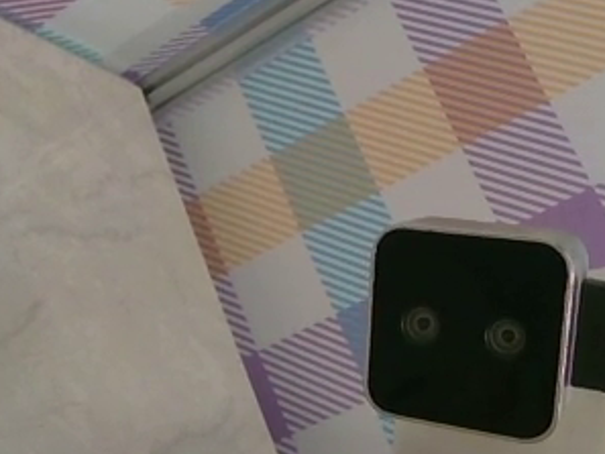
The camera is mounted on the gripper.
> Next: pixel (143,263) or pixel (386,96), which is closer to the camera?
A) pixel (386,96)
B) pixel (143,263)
B
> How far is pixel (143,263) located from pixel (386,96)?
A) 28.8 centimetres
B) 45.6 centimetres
A
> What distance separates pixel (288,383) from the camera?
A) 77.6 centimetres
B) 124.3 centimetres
A
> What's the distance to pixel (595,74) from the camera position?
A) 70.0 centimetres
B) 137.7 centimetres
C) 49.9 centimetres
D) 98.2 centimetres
A
